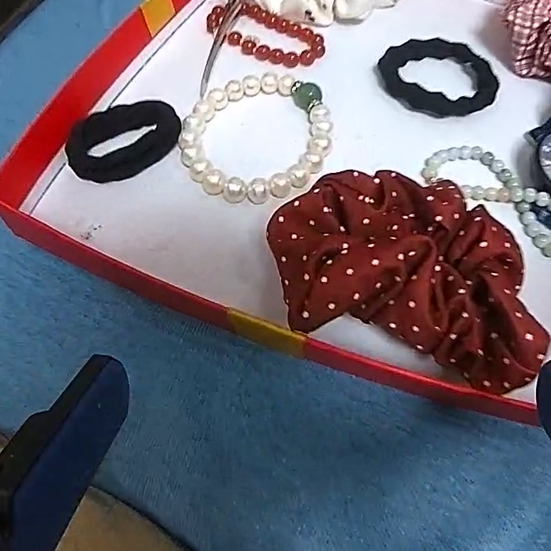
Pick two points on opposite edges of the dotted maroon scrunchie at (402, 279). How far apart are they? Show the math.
Real span ≈ 8.6 cm
Edges: (268, 222), (523, 304)
Span in pixels = √((523 − 268)² + (304 − 222)²) = 268 px
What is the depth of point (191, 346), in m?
0.162
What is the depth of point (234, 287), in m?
0.171
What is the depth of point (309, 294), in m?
0.138
